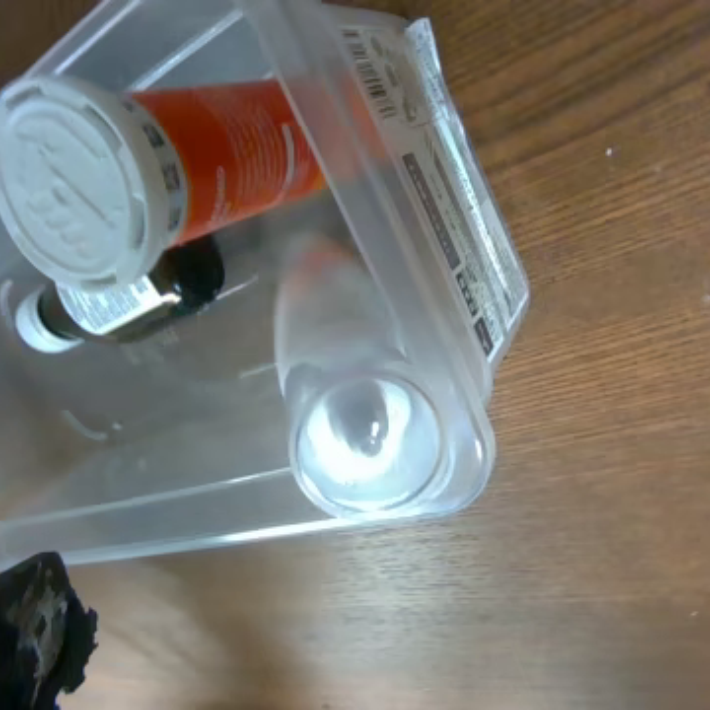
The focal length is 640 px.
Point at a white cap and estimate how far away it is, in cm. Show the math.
Location: (83, 170)
Edges: (83, 83), (83, 288)
Span in pixels = 288 - 83 = 205 px
Actual span ≈ 3.3 cm
Depth = focal length × actual span / span in pixels = 640 × 3.3 / 205 = 10.3 cm
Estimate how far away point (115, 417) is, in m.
0.359
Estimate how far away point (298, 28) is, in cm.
12.4
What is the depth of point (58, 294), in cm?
28.9
